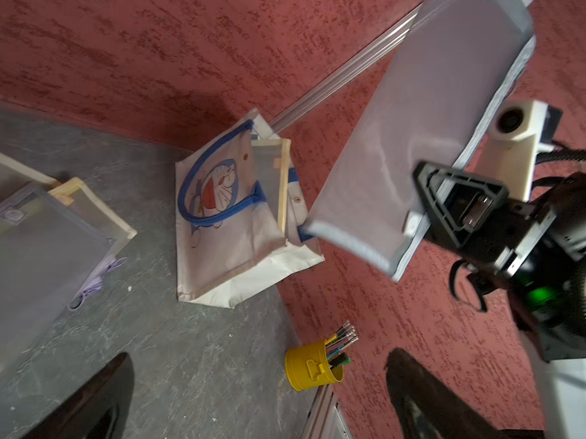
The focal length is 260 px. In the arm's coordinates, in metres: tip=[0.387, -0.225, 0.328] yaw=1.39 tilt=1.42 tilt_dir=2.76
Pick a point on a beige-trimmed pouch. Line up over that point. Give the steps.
Beige-trimmed pouch: pixel (270, 177)
Going straight down, the gripper lands: left of the picture
Gap right in the picture ≈ 0.159 m
Gap up in the picture ≈ 0.401 m
Picture right, in the arm's axes = (cos(yaw), sin(yaw)) = (cos(1.39), sin(1.39)) = (0.180, 0.984)
Picture up, in the arm's axes = (-sin(yaw), cos(yaw)) = (-0.984, 0.180)
Move = gap right * picture right + gap up * picture up = 0.159 * (0.180, 0.984) + 0.401 * (-0.984, 0.180) = (-0.366, 0.229) m
Goal = tip + move = (0.387, -0.225) + (-0.366, 0.229) = (0.021, 0.004) m
Length of the move = sqrt((-0.366)^2 + 0.229^2) = 0.432 m
Lined up already (within 0.02 m)? 0.432 >= 0.02, so no
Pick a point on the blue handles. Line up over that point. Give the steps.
Blue handles: pixel (257, 197)
Going straight down, the gripper lands: left of the picture
Gap right in the picture ≈ 0.108 m
Gap up in the picture ≈ 0.280 m
Picture right, in the arm's axes = (cos(yaw), sin(yaw)) = (cos(1.39), sin(1.39)) = (0.180, 0.984)
Picture up, in the arm's axes = (-sin(yaw), cos(yaw)) = (-0.984, 0.180)
Move = gap right * picture right + gap up * picture up = 0.108 * (0.180, 0.984) + 0.280 * (-0.984, 0.180) = (-0.256, 0.157) m
Goal = tip + move = (0.387, -0.225) + (-0.256, 0.157) = (0.131, -0.068) m
Length of the move = sqrt((-0.256)^2 + 0.157^2) = 0.300 m
Lined up already (within 0.02 m)? 0.300 >= 0.02, so no
